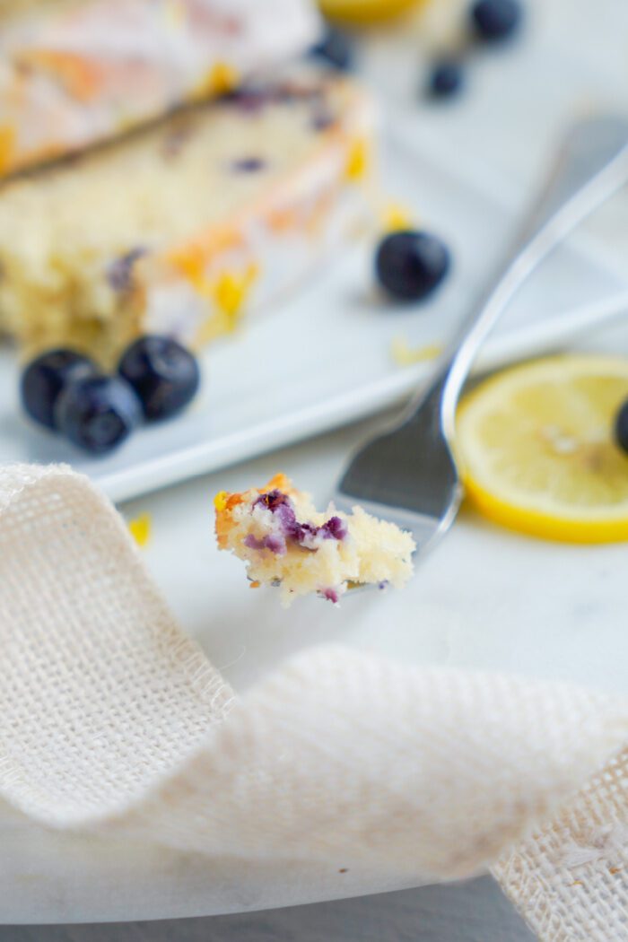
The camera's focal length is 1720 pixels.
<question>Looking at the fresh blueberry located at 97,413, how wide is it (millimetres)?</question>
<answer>16 mm</answer>
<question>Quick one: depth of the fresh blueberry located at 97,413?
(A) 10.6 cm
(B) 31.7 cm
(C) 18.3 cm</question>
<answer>B</answer>
